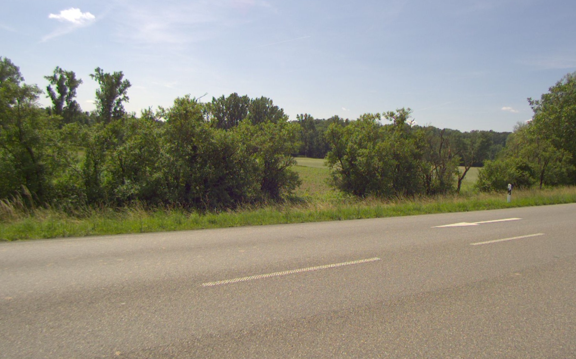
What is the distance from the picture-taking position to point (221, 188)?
16.4 meters

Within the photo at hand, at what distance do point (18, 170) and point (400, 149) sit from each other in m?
20.1

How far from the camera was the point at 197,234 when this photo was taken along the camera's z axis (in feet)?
26.0

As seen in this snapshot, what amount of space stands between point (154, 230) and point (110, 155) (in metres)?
9.25

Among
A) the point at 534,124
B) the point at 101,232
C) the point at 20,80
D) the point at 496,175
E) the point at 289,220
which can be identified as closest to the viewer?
the point at 101,232

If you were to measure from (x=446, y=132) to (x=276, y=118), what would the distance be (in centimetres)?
1359

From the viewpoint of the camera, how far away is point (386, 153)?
2441 cm

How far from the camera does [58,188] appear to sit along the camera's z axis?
50.3 ft

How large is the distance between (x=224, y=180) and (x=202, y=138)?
214 centimetres

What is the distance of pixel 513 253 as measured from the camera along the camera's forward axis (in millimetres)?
6985

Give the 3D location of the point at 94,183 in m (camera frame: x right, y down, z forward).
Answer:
(-7.68, 0.14, 14.92)

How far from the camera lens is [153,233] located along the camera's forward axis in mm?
7987

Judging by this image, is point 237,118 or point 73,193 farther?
point 237,118

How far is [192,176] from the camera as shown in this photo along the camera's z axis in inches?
647

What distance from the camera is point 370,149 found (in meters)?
22.2

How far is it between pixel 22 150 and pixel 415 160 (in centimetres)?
2088

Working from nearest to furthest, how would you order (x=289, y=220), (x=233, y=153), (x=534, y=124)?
(x=289, y=220) → (x=233, y=153) → (x=534, y=124)

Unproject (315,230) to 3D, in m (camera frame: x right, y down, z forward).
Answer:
(0.63, 1.14, 8.96)

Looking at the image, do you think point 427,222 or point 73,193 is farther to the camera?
point 73,193

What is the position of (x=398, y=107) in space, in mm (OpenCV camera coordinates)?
(7385, -4623, 25568)

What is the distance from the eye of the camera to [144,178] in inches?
594

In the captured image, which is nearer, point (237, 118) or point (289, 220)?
point (289, 220)

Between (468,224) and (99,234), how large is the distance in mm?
9246
